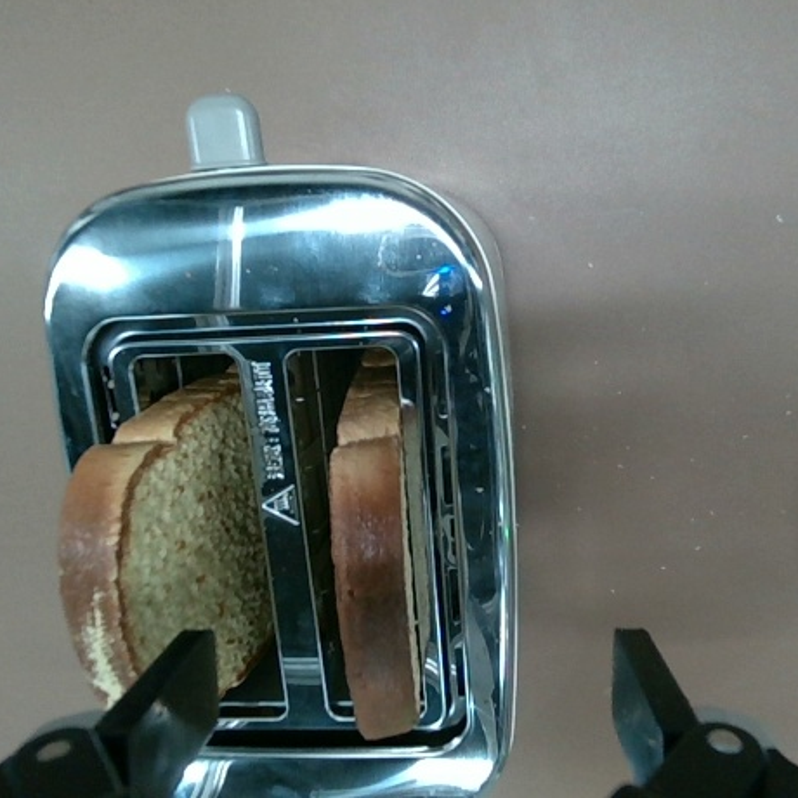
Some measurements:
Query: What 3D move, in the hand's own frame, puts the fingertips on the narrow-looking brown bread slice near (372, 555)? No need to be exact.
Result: Left: 1cm, up: 1cm and forward: 2cm.
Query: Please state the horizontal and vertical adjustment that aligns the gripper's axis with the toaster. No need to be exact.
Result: Left: 5cm and up: 9cm.
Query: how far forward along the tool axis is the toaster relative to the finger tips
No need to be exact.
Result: 5cm.
